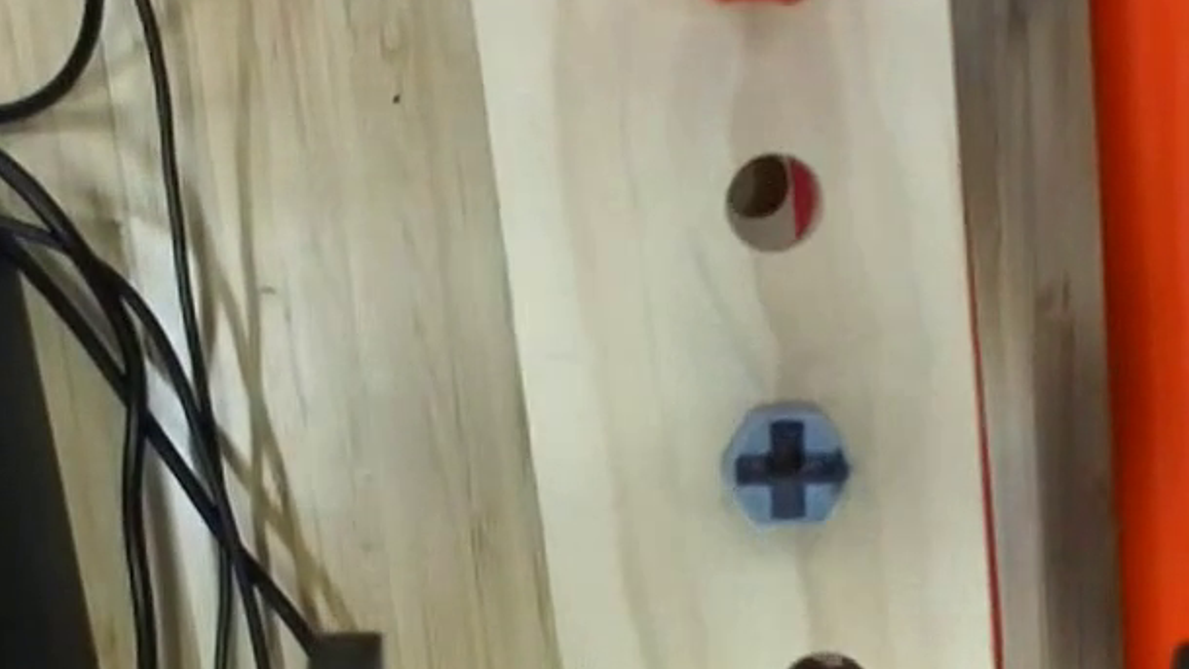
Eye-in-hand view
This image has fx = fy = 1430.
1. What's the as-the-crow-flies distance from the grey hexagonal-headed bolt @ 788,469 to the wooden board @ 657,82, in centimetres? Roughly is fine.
approx. 6cm
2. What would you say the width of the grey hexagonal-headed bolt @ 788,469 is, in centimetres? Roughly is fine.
approx. 2cm
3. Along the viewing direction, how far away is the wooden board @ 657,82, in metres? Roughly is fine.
approx. 0.21m
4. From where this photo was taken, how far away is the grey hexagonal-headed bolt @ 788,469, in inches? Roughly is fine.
approx. 9in
